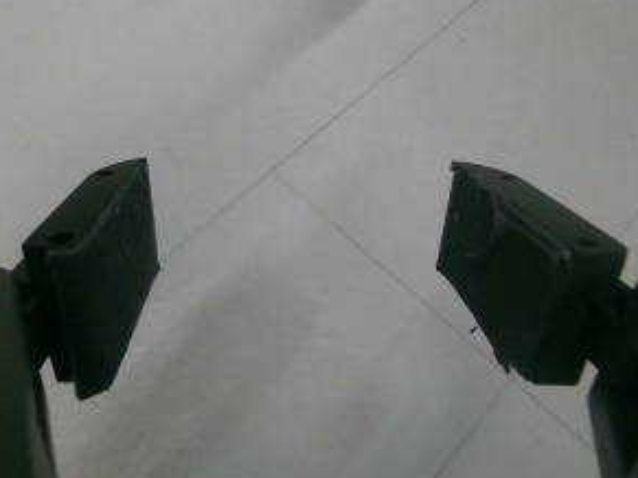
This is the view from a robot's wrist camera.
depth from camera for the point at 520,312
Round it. 3 inches
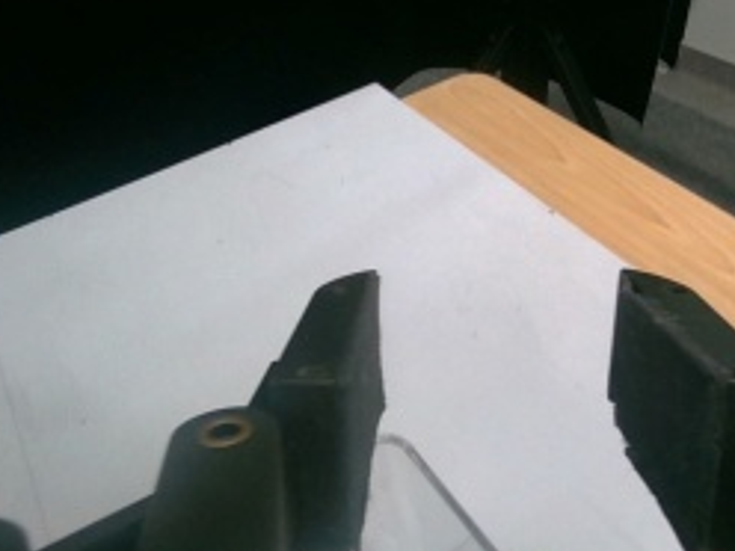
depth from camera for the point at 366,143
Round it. 18 inches
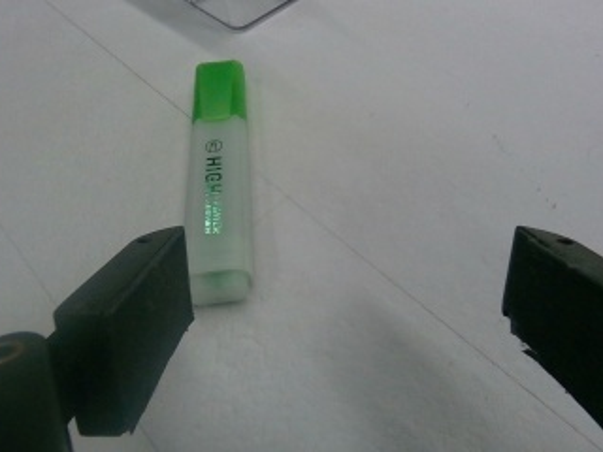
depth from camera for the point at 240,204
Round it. 6 inches
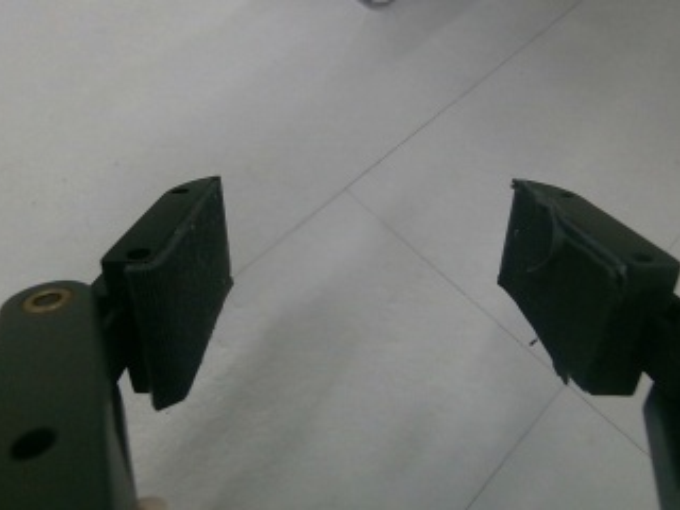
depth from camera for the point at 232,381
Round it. 5 inches
